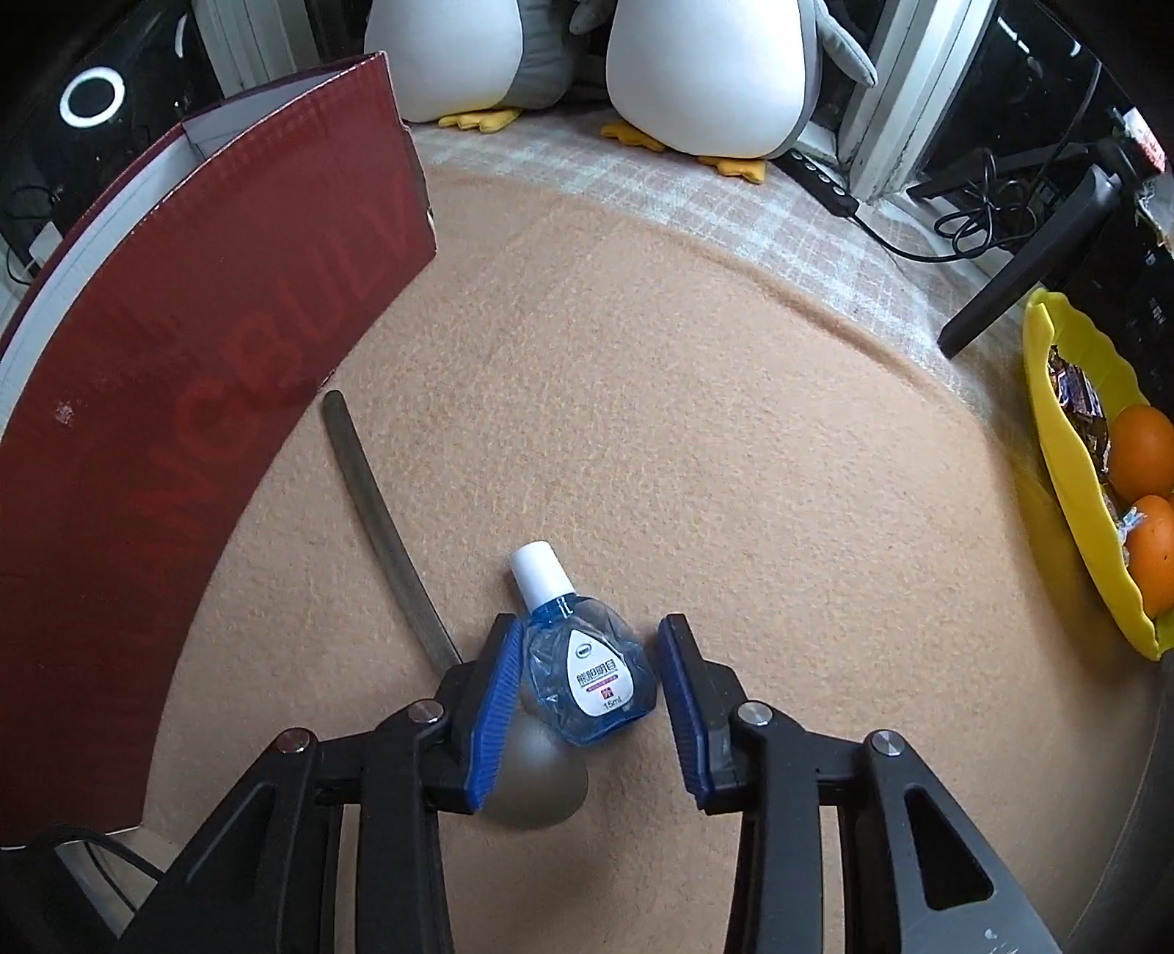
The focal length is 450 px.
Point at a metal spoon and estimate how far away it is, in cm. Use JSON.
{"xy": [375, 500], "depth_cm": 13.7}
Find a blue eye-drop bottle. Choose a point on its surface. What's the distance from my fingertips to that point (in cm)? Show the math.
Where the fingertips would meet: at (592, 635), depth ≈ 12.9 cm
Blue eye-drop bottle: at (588, 676), depth ≈ 10.8 cm
Forward = object depth - fingertip depth = 10.8 - 12.9 = -2.1 cm
Right of the fingertips ≈ -0.1 cm
Down from the fingertips ≈ 0.5 cm
Distance = sqrt(forward^2 + right^2 + down^2) = sqrt((-2.1)^2 + (-0.1)^2 + 0.5^2) = 2.2 cm
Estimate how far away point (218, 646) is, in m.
0.118
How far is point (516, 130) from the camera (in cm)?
21.8
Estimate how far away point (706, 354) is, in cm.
15.8
